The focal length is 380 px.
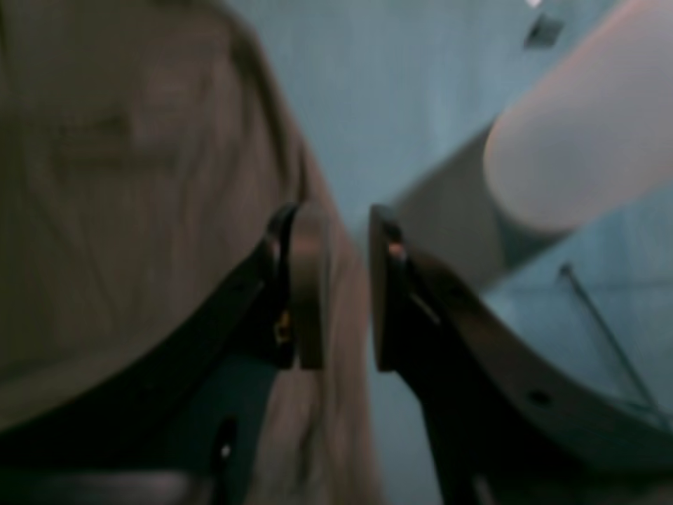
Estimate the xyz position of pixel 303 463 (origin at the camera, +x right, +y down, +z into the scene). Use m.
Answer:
(-0.017, 0.110, 0.201)

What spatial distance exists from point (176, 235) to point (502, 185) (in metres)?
0.187

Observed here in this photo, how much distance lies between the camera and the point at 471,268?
21.6 centimetres

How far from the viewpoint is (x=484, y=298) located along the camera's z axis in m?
0.215

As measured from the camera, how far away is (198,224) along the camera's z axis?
0.218 meters

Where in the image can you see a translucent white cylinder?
[625,112]

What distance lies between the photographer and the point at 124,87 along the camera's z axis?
22.6 cm

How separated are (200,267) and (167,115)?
91 millimetres

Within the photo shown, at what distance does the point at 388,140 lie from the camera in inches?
8.79

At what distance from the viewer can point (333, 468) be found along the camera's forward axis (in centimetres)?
19.8

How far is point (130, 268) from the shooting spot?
0.708ft

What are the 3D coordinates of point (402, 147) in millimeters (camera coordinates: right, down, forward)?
(39, -61, 223)

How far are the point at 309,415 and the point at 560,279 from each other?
0.159 m

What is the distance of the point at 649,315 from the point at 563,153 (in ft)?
0.382

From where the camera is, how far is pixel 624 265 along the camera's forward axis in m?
0.216
